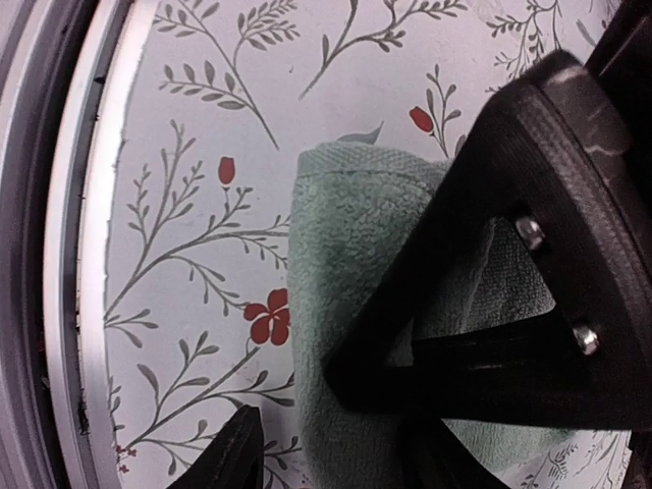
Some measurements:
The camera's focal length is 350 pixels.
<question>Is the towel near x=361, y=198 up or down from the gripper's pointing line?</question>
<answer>Up.</answer>
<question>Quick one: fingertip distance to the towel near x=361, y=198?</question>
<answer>65 millimetres.</answer>
